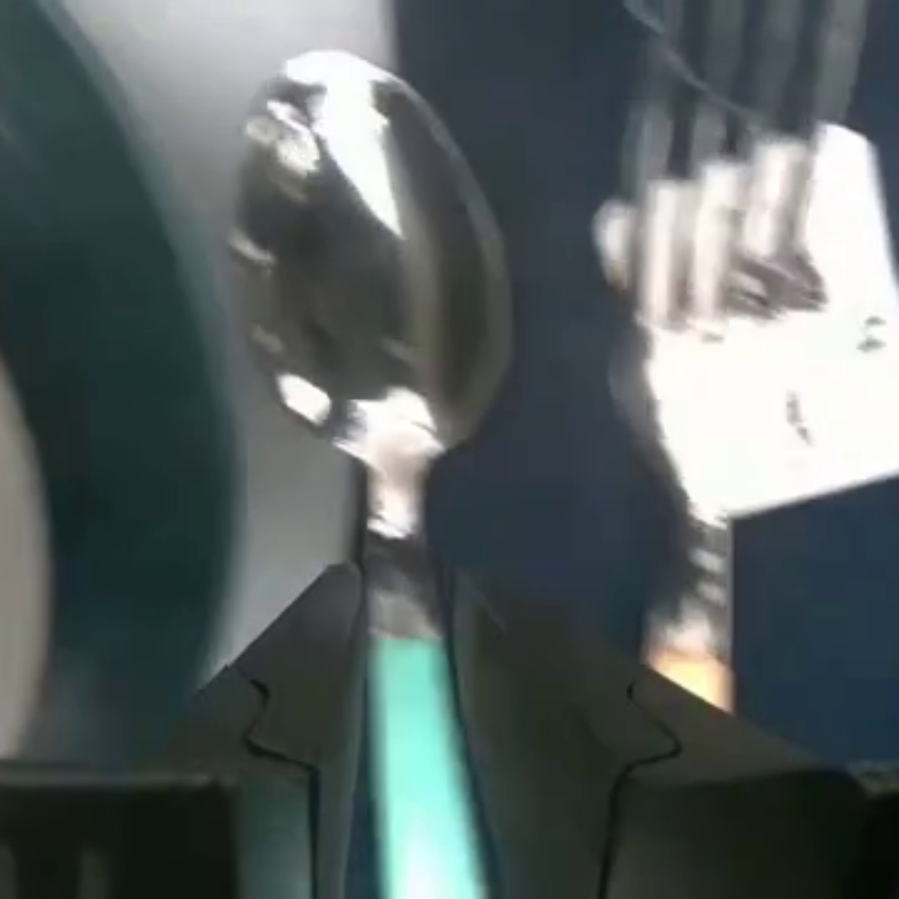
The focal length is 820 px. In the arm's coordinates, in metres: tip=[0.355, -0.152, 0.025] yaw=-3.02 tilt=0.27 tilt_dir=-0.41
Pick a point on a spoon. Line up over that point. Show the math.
Spoon: at (365, 325)
Spot straight below the gripper: (433, 536)
Error right in the picture ≈ -0.009 m
Error up in the picture ≈ 0.034 m
Picture right, in the arm's axes = (cos(yaw), sin(yaw)) = (cos(-3.02), sin(-3.02)) = (-0.993, -0.121)
Picture up, in the arm's axes = (-sin(yaw), cos(yaw)) = (0.121, -0.993)
Move = error right × picture right + error up × picture up = -0.009 × (-0.993, -0.121) + 0.034 × (0.121, -0.993) = (0.013, -0.033) m
New position = tip + move = (0.355, -0.152) + (0.013, -0.033) = (0.368, -0.185) m
Length of the move = √(0.013² + (-0.033)²) = 0.035 m
Lined up already (within 0.02 m)? 0.035 ≥ 0.02, so no
